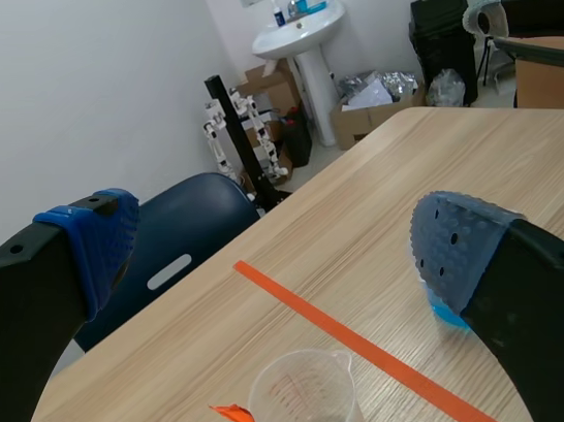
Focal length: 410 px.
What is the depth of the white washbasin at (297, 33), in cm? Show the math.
Physical size ≈ 50.7 cm
Opposite edges: (254, 53), (344, 13)
Size in pixels = √((344 − 254)² + (53 − 13)²) = 98 px
Depth = focal length × physical size / size in pixels = 410 × 50.7 / 98 = 212.1 cm
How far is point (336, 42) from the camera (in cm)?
242.7
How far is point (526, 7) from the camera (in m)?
0.22
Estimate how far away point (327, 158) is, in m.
2.42
